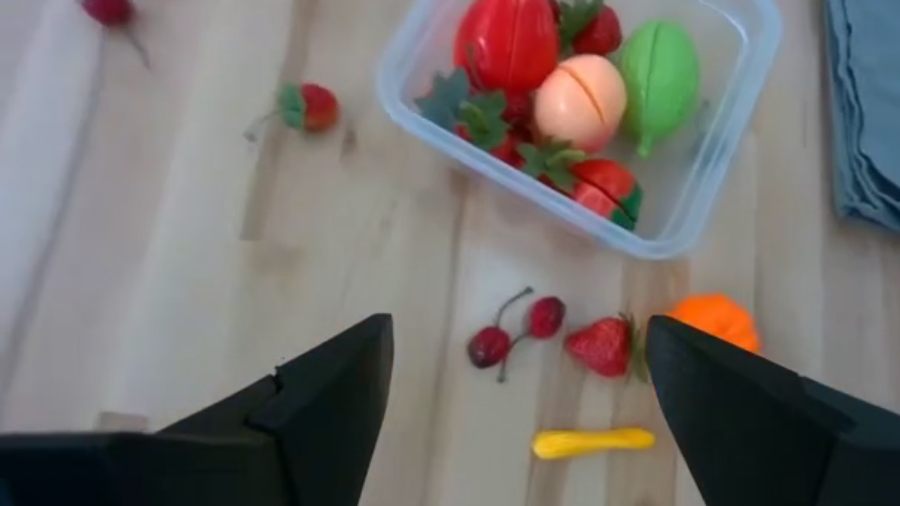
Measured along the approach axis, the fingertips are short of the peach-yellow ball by 160 millimeters.
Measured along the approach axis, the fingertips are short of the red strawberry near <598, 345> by 125 millimeters.
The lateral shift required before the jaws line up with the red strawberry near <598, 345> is 53 millimeters to the right.
